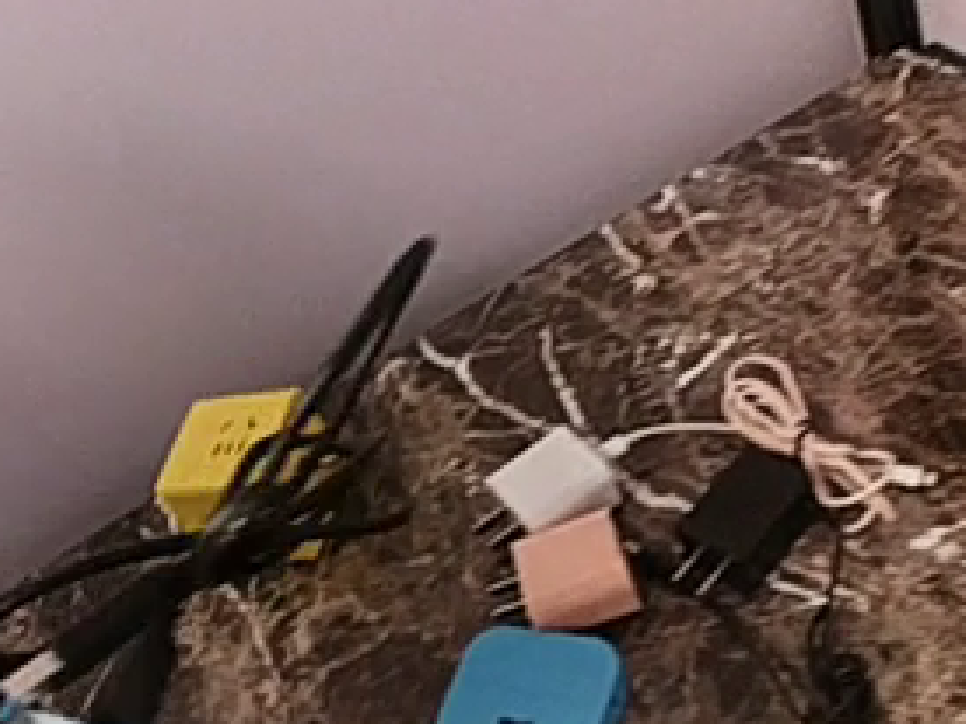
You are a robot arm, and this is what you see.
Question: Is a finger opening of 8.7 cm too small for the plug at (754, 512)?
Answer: No

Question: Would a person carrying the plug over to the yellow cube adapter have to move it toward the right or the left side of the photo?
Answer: left

